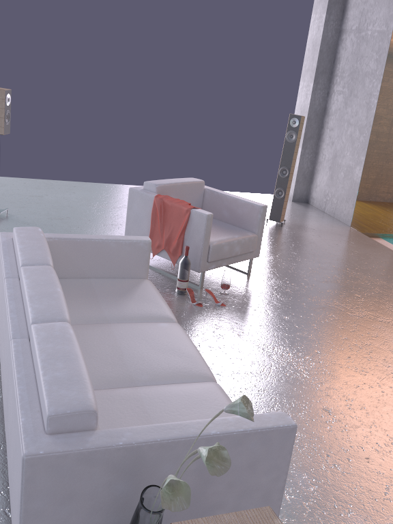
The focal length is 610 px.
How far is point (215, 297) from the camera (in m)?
5.244
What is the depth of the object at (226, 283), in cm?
548.5
